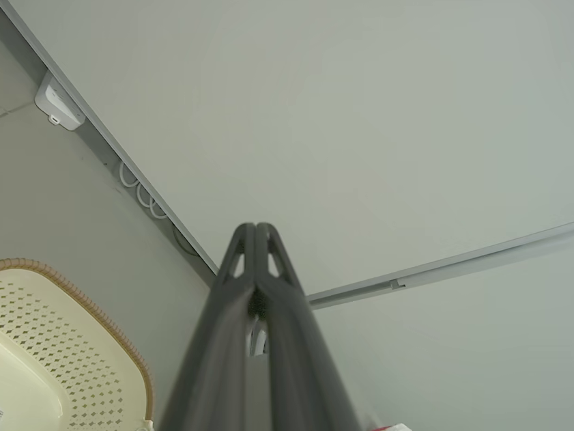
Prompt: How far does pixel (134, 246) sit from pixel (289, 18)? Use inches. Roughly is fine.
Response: 22 inches.

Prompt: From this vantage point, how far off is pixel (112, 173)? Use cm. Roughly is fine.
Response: 74 centimeters.

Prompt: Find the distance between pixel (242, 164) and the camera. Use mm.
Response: 691 millimeters.

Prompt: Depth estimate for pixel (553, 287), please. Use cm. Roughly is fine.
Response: 87 centimeters.

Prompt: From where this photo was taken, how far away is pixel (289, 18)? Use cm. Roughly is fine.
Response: 53 centimeters.

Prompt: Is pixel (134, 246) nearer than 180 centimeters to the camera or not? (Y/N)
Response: Y.

